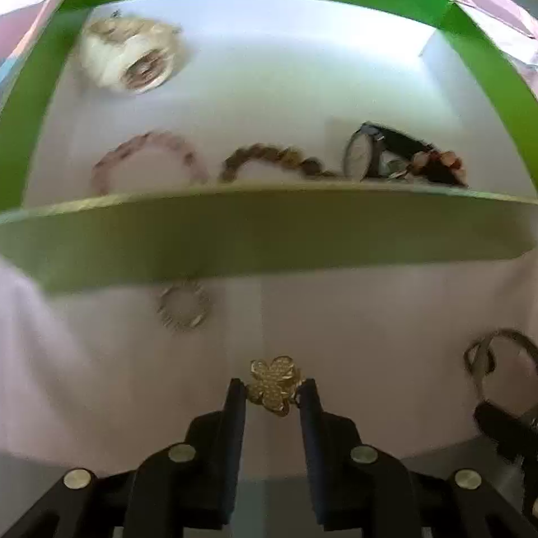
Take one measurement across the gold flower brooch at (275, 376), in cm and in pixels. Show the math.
True size ~ 2.2 cm
Edges: (266, 410), (281, 355)
Size in the image = sqrt((281 - 266)**2 + (410 - 355)**2) = 57 px
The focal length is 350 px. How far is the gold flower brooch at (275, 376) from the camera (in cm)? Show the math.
Distance = focal length * true size / size in the image = 350 * 2.2 / 57 = 13.5 cm
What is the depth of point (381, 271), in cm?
16.8
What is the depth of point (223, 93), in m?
0.184
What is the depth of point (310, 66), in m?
0.203
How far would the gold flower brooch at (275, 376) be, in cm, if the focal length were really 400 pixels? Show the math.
Distance = focal length * true size / size in the image = 400 * 2.2 / 57 = 15.4 cm
